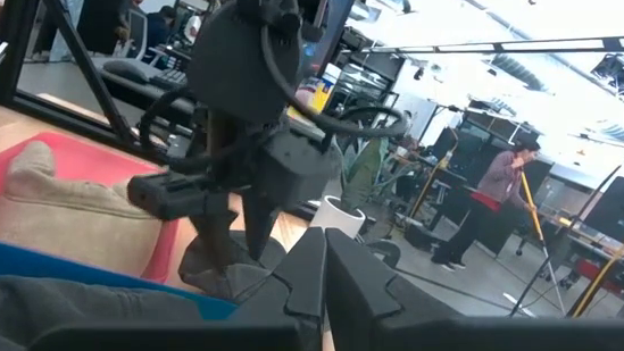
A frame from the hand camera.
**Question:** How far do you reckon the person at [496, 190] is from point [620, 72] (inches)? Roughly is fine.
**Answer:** It comes to 72 in.

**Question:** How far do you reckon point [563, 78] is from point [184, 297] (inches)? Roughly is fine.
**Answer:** It comes to 207 in.

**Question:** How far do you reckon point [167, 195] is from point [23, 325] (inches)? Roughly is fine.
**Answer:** It comes to 4 in.

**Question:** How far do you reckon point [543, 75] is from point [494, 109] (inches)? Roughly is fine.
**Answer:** It comes to 24 in.

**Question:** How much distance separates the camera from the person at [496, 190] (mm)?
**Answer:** Roughly 4249 mm from the viewpoint.

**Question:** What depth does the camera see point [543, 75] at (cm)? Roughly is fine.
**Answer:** It's about 448 cm away.

